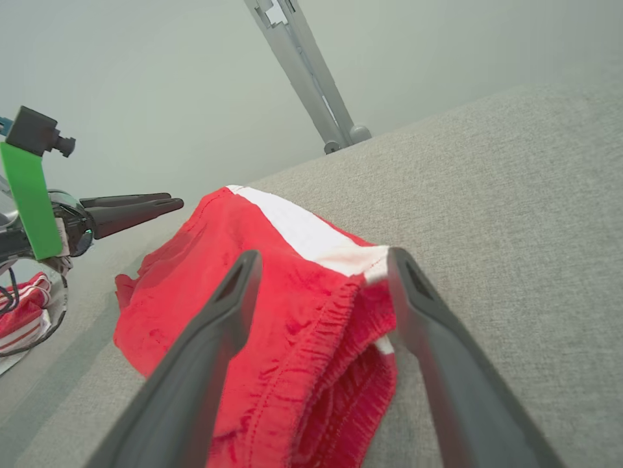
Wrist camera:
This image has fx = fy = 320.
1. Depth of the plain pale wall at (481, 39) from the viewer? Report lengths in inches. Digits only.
18.1
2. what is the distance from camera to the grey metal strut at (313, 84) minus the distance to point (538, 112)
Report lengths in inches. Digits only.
12.7
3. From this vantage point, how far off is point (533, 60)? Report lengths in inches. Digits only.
18.4
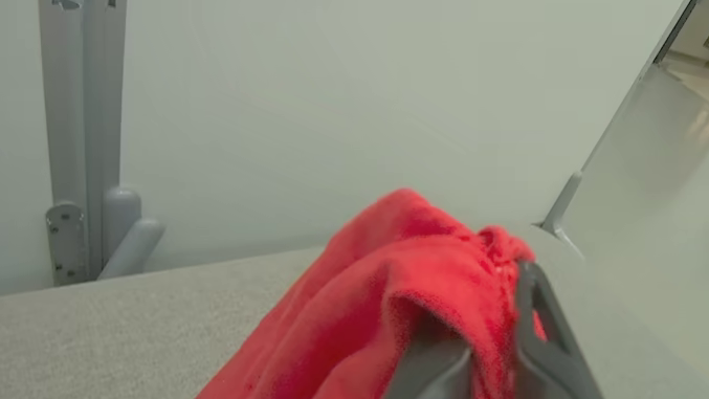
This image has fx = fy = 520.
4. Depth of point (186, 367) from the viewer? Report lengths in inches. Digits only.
13.5
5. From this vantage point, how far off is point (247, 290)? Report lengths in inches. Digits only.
16.4
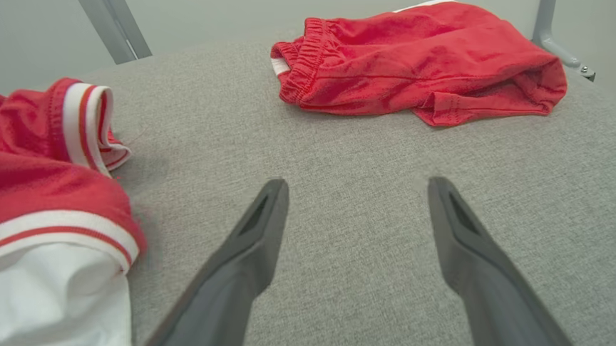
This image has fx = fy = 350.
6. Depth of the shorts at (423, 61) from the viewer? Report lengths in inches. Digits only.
9.6
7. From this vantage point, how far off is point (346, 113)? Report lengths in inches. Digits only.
10.2
